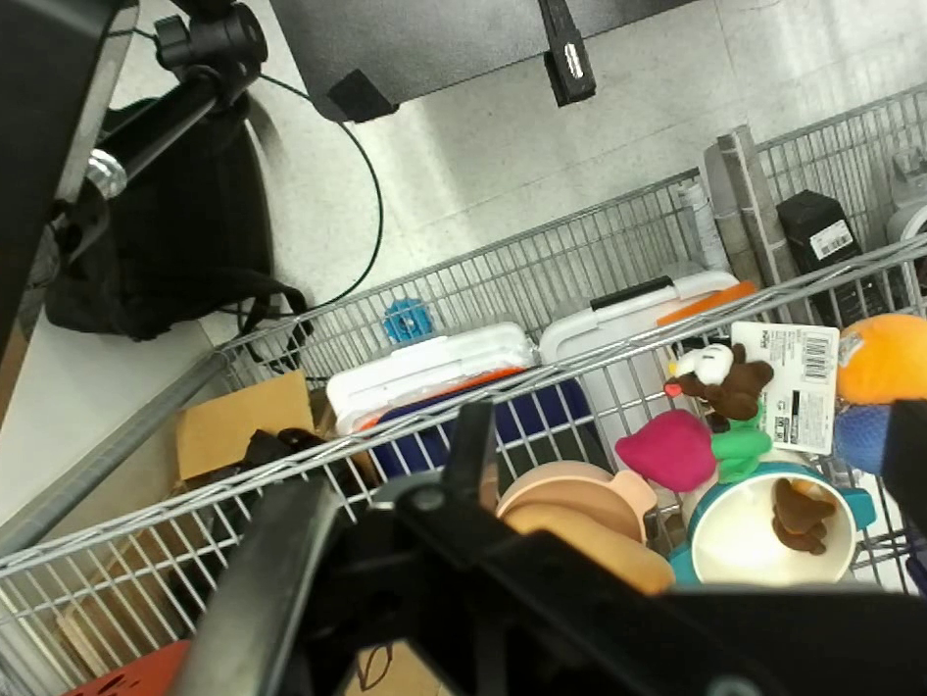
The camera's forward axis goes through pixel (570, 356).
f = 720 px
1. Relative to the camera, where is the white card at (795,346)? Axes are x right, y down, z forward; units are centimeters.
(17.0, -0.4, 52.9)
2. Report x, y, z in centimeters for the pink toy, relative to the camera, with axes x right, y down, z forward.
(7.6, 7.6, 54.6)
